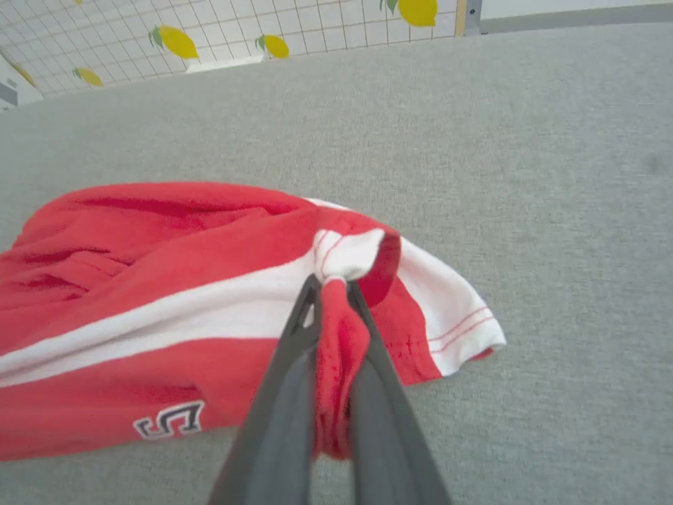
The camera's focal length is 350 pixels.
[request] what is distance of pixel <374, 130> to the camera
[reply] Approx. 264 millimetres
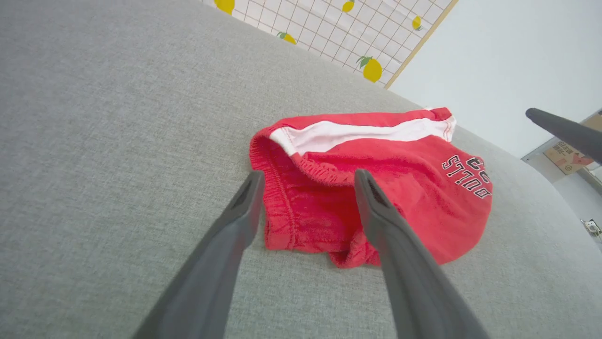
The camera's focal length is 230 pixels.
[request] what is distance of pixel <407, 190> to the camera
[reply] Approx. 207 millimetres
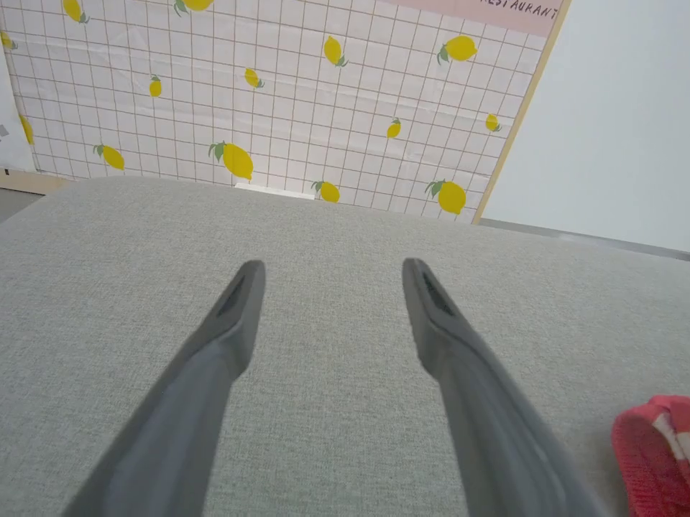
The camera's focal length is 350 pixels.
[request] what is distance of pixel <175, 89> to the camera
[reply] Approx. 800 millimetres
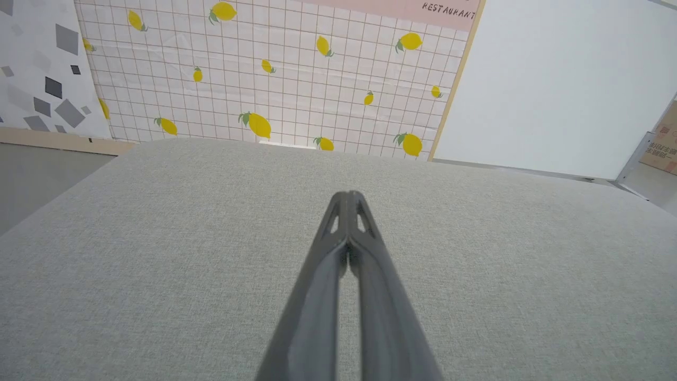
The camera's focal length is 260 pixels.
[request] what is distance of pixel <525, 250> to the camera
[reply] Approx. 302 millimetres
